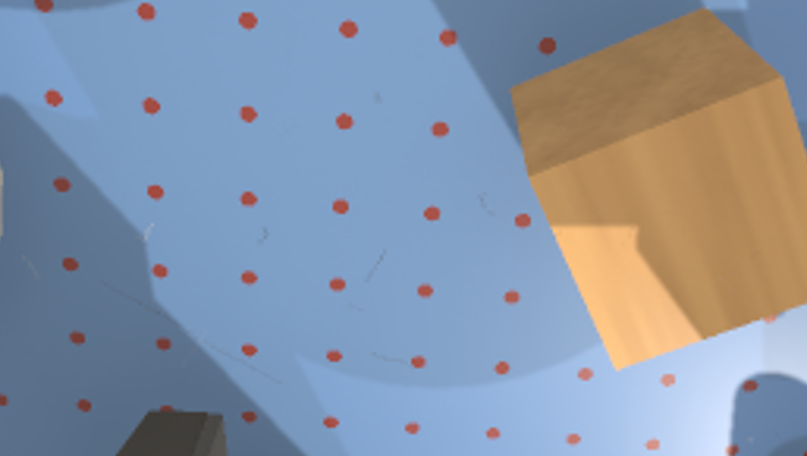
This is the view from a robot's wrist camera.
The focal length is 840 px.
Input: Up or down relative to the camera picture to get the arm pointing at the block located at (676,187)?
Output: up
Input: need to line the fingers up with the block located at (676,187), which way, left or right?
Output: right
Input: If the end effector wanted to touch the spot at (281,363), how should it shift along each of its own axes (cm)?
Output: left 3.5cm; up 0.3cm; forward 1.4cm
